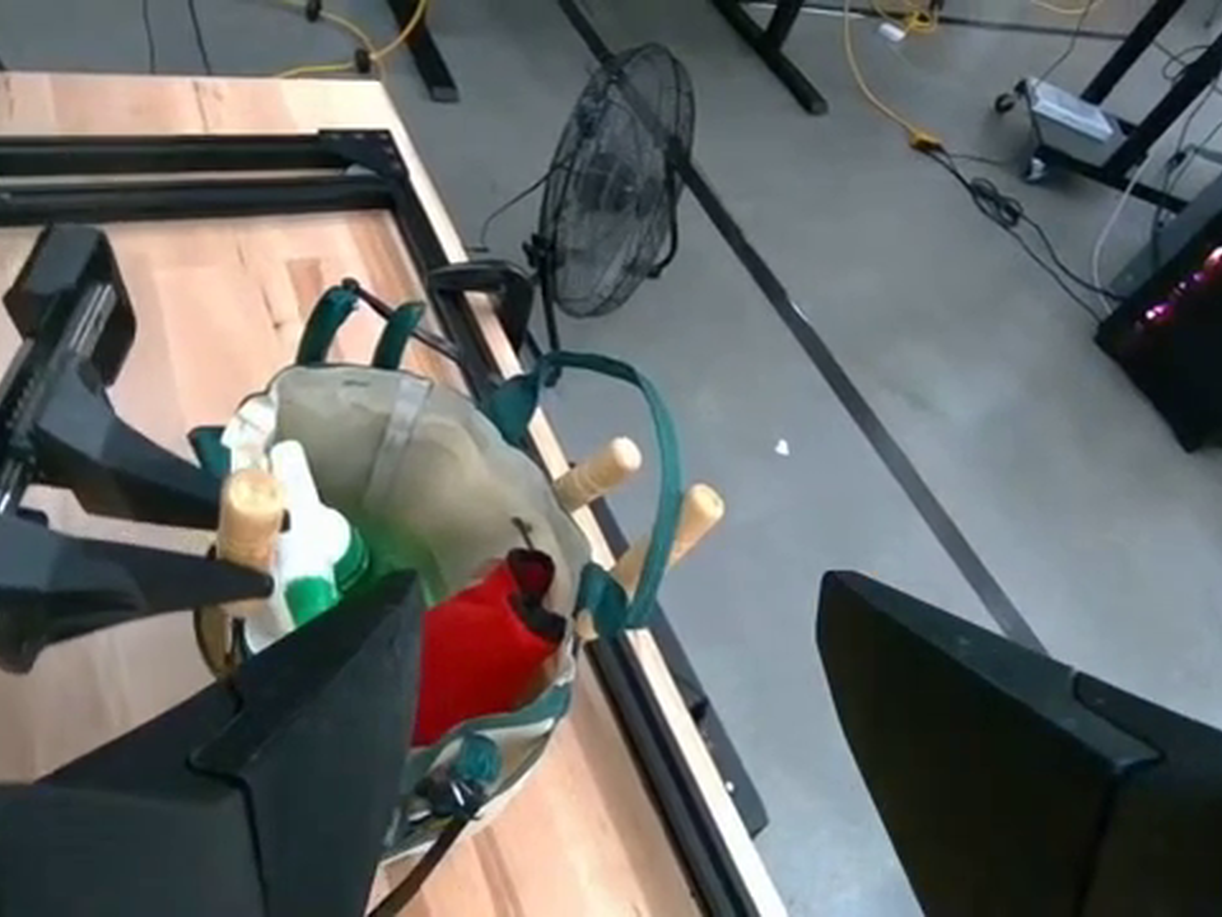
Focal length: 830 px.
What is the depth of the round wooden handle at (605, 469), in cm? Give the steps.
True size ≈ 4.1 cm
Edges: (561, 499), (638, 448)
Size in the image = √((638 - 561)² + (499 - 448)²) = 92 px
Depth = focal length · true size / size in the image = 830 · 4.1 / 92 = 37.0 cm
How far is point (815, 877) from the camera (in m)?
1.302
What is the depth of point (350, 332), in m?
0.579
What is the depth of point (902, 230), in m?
2.590
